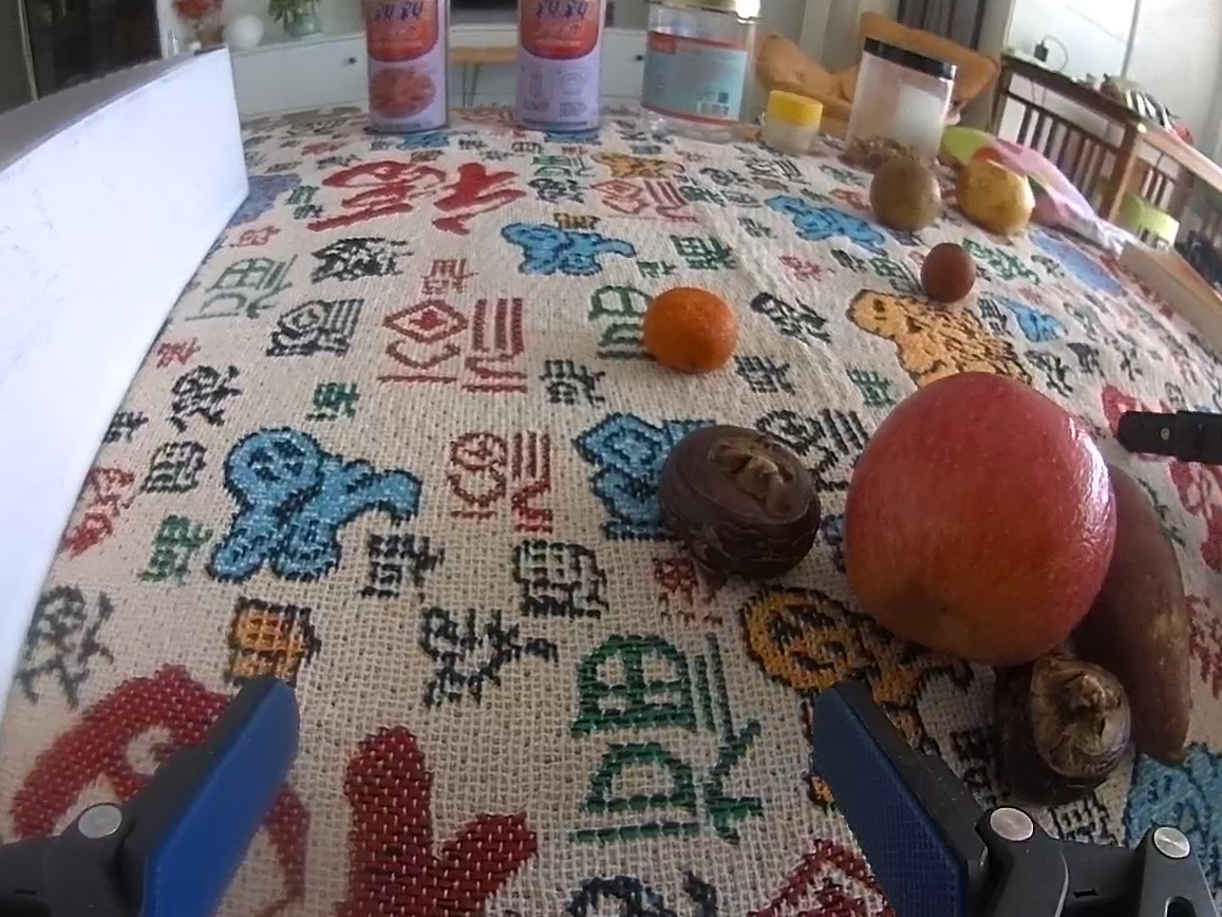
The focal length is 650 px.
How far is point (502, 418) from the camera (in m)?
0.192
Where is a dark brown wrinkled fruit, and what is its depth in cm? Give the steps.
Position in the image: (738, 500)
Edges: (659, 485), (818, 517)
Size in the image = sqrt((818 - 659)^2 + (517 - 485)^2) = 162 px
Actual size ≈ 3.9 cm
Distance from the camera = focal length * actual size / size in the image = 650 * 3.9 / 162 = 15.6 cm
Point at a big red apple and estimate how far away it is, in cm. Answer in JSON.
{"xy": [979, 500], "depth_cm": 10.1}
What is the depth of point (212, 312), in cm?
23.5
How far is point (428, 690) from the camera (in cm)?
13.1
